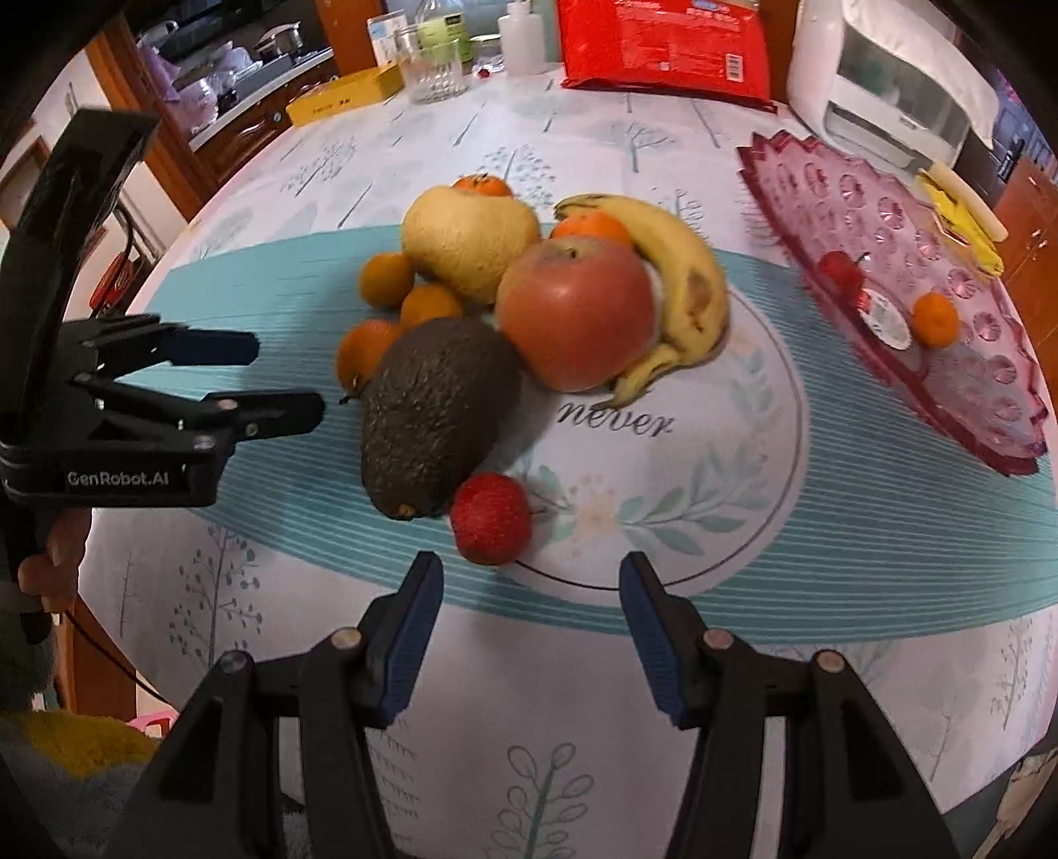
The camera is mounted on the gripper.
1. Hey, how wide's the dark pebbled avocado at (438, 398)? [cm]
approximately 5.0 cm
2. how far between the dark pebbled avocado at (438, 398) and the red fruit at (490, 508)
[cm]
approximately 4.1 cm
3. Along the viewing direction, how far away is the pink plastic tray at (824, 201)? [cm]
approximately 19.7 cm
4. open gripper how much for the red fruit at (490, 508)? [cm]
approximately 2.8 cm
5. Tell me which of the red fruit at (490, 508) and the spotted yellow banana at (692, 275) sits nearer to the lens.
the red fruit
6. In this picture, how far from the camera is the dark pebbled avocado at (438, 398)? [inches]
approximately 5.2 in
